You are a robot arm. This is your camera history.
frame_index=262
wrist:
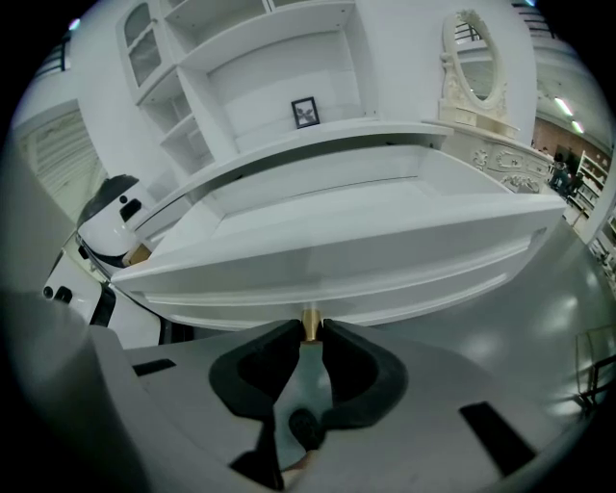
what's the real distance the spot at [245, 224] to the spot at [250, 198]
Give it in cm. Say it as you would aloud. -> Seven centimetres
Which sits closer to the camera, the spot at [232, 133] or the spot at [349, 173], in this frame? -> The spot at [349, 173]
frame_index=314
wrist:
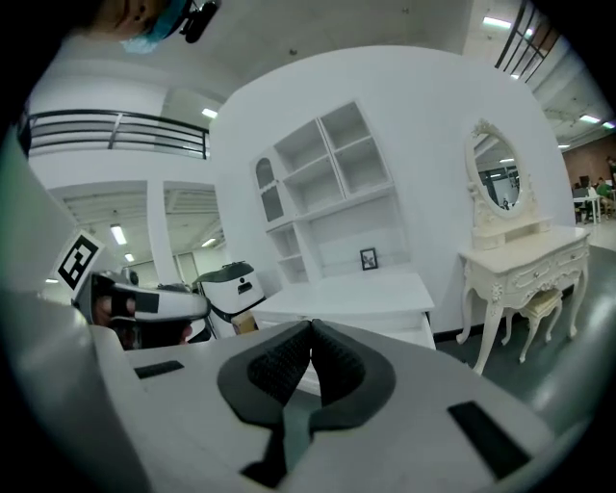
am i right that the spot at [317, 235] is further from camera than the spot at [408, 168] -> Yes
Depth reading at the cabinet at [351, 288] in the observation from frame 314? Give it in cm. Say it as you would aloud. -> Eighty-eight centimetres
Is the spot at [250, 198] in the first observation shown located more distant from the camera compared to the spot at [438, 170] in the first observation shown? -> Yes
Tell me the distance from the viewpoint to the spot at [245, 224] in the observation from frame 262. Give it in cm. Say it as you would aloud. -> Thirty-four centimetres
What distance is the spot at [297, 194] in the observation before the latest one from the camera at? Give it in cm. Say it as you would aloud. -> Thirty-five centimetres
